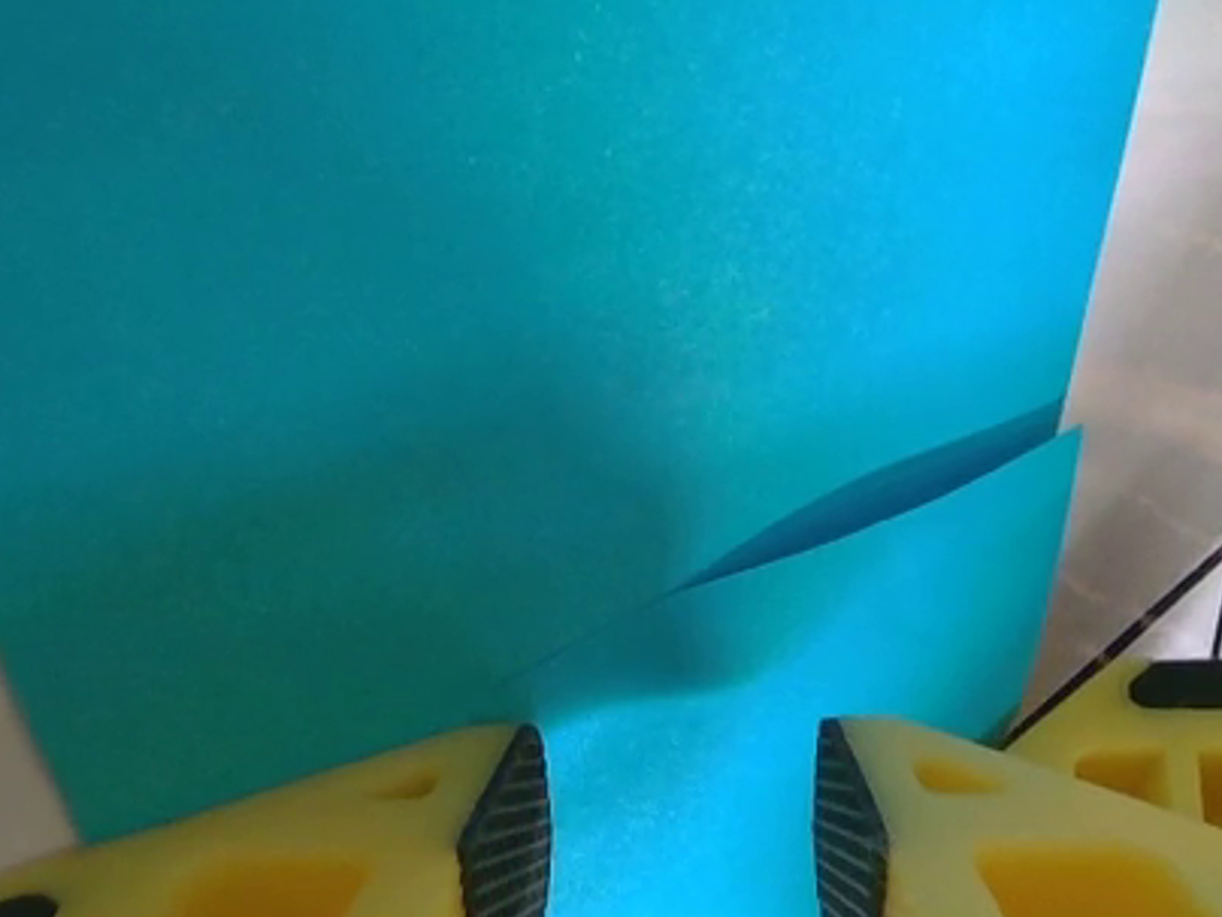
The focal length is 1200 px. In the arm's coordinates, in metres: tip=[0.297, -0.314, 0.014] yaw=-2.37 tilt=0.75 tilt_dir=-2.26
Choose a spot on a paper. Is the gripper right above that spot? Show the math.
Paper: pixel (479, 146)
Where the gripper would land: (613, 725)
Offset right in the picture ≈ -0.010 m
Offset up in the picture ≈ 0.050 m
Picture right, in the arm's axes = (cos(yaw), sin(yaw)) = (cos(-2.37), sin(-2.37)) = (-0.717, -0.697)
Picture up, in the arm's axes = (-sin(yaw), cos(yaw)) = (0.697, -0.717)
Move = offset right × picture right + offset up × picture up = -0.010 × (-0.717, -0.697) + 0.050 × (0.697, -0.717) = (0.042, -0.029) m
New position = tip + move = (0.297, -0.314) + (0.042, -0.029) = (0.339, -0.343) m
Distance to move = √(0.042² + (-0.029)²) = 0.051 m
Lined up (within 0.02 m)? 0.051 ≥ 0.02, so no
